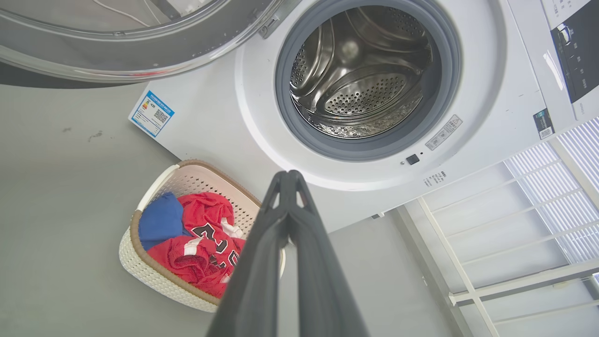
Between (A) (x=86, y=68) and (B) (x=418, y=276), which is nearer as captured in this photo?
(A) (x=86, y=68)

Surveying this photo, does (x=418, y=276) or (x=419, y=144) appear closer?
(x=419, y=144)

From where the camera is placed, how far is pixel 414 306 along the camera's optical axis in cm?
125.8

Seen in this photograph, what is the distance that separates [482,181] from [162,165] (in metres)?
1.859

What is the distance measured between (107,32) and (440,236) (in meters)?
1.958

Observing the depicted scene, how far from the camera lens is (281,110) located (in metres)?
0.497

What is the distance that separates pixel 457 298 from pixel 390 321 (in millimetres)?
783

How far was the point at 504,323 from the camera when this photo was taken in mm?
1301

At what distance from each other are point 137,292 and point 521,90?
796 millimetres

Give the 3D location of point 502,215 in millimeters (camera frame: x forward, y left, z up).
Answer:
(1386, -1287, -327)

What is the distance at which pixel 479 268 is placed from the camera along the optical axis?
1421mm

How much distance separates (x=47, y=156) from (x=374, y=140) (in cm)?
67.5

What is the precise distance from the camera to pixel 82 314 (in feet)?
1.175

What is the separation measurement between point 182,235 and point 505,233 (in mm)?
1790

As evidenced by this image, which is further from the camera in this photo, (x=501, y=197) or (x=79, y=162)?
(x=501, y=197)

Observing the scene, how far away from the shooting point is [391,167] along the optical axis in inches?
21.35

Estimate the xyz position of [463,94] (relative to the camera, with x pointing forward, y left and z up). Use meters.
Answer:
(0.422, -0.313, 0.128)

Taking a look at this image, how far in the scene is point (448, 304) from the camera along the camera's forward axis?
147.1 cm

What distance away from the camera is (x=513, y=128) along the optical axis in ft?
1.398

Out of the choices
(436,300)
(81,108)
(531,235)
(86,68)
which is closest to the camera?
(86,68)

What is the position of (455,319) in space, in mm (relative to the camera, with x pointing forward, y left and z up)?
(1436, -1031, -1023)

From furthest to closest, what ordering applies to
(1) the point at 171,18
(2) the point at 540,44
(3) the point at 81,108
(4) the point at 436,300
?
(4) the point at 436,300
(3) the point at 81,108
(2) the point at 540,44
(1) the point at 171,18

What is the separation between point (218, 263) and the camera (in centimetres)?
47.7
